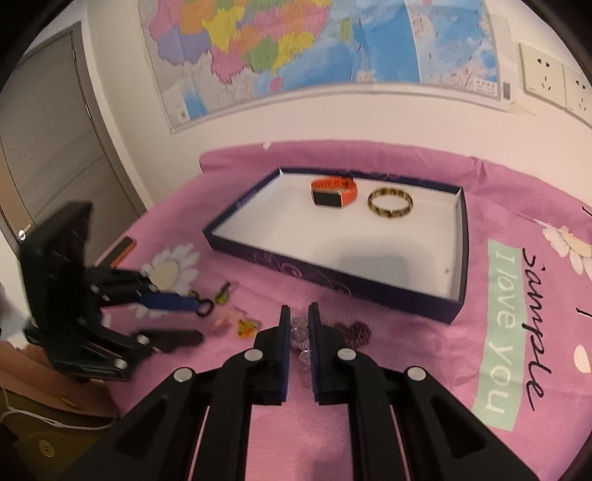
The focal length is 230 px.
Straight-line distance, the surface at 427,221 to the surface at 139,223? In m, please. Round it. 0.58 m.
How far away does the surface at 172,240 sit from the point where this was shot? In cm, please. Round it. 35 cm.
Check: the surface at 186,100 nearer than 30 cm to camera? No.
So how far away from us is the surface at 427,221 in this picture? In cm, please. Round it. 24 cm.
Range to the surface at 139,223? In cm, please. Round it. 45 cm.
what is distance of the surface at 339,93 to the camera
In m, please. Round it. 0.32 m.
